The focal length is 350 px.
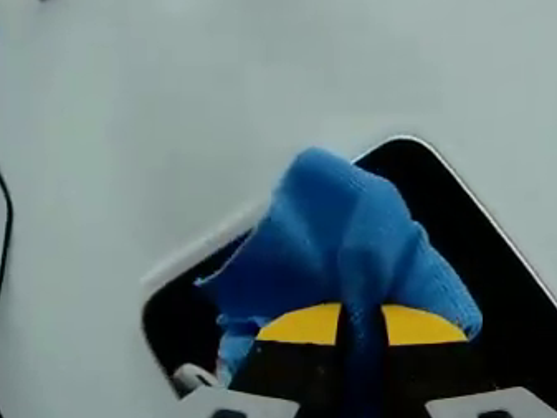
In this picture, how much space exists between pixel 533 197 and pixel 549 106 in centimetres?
5.4

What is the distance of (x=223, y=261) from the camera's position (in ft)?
0.50

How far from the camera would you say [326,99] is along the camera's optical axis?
0.16 m

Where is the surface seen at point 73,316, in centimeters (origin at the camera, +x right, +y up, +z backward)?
(-11.9, -6.5, -16.9)

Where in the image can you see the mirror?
(490,258)

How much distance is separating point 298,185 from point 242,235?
42 mm

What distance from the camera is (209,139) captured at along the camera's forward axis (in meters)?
0.17

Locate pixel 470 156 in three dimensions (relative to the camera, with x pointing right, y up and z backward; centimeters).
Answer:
(8.6, 2.2, -14.0)

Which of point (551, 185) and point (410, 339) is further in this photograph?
point (551, 185)

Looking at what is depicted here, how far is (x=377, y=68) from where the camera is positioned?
162 millimetres

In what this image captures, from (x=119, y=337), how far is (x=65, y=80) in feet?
0.62

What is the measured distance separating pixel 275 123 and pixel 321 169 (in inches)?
2.18

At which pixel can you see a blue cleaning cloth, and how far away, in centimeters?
(341, 242), 11.5 centimeters

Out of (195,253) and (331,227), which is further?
(195,253)

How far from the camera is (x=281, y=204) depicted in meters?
0.12

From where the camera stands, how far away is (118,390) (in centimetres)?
15.3

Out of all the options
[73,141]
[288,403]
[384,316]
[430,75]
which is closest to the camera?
[288,403]

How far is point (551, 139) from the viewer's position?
130mm

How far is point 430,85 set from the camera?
0.15 m
